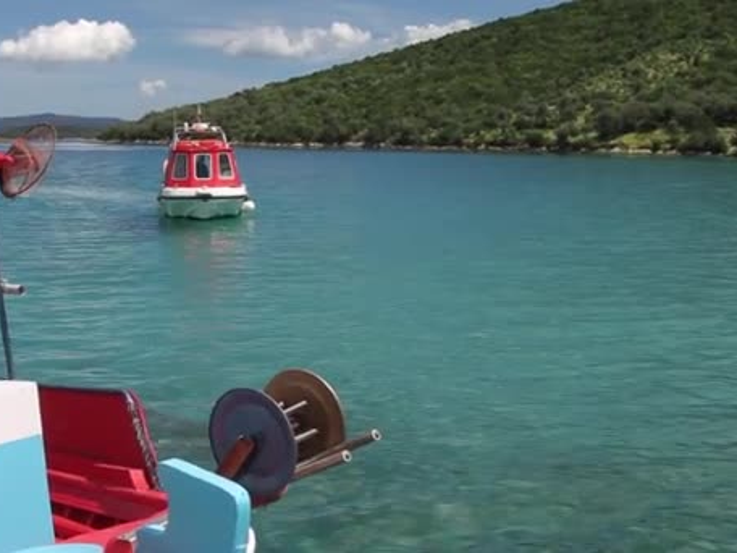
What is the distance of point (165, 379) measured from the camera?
17.9 m

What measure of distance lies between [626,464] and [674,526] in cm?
204

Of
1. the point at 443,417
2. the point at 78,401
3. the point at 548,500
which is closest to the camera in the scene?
the point at 78,401

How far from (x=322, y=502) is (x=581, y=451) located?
12.3 ft

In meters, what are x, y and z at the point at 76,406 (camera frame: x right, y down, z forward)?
(-2.55, 1.14, 9.37)

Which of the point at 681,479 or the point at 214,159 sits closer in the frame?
the point at 681,479

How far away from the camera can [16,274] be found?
31.6 metres

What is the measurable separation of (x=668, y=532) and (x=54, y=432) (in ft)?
20.2

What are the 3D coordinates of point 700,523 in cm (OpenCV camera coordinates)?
(346, 257, 1136)

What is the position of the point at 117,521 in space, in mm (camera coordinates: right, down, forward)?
(-2016, 1964, 8613)

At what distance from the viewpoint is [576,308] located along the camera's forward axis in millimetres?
24840

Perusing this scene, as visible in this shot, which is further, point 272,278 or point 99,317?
point 272,278

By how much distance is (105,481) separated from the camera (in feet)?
29.9

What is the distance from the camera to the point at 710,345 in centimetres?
2057

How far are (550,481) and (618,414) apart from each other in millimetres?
3401

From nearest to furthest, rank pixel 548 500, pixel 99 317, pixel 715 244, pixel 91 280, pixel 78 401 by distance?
pixel 78 401 < pixel 548 500 < pixel 99 317 < pixel 91 280 < pixel 715 244

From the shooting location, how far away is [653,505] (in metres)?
11.8

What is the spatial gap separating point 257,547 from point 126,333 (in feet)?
39.9

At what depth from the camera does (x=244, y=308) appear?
25.4m

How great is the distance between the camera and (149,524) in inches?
276

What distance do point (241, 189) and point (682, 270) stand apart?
20456mm

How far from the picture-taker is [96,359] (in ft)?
63.6

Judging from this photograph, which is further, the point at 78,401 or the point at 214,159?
the point at 214,159
